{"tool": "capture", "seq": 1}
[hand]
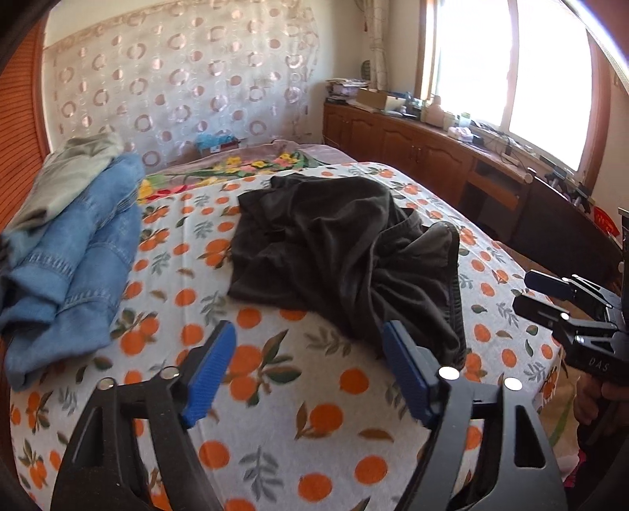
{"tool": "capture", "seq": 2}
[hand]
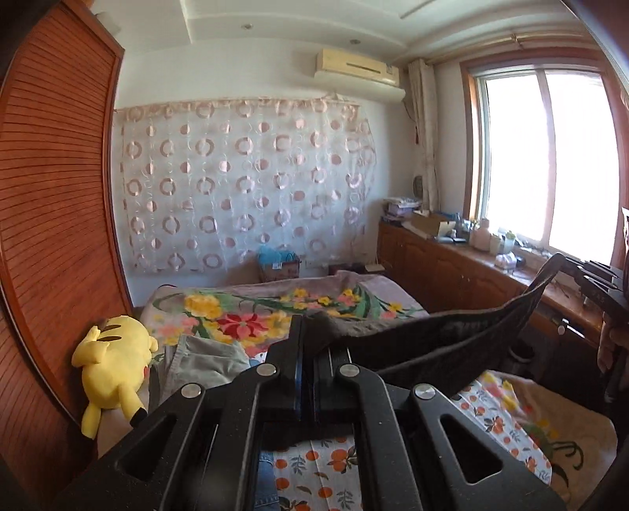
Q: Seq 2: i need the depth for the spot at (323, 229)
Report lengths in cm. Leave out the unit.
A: 209.8
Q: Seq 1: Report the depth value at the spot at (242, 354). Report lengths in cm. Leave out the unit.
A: 17.1
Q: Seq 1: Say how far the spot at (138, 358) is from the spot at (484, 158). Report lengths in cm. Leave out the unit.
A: 142.7
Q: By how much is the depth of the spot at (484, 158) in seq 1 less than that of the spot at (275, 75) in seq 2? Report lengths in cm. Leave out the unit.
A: 63.7
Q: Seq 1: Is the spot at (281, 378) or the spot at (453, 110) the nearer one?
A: spot at (281, 378)
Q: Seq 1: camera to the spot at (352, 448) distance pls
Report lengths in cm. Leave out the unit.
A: 12.3
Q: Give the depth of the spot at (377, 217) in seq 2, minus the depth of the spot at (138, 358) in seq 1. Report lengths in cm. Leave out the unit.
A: 205.6
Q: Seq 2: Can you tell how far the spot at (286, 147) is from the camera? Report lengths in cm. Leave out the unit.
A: 178.8
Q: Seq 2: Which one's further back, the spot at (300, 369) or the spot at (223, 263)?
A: spot at (223, 263)
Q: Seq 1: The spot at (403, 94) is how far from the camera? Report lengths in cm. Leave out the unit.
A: 145.3
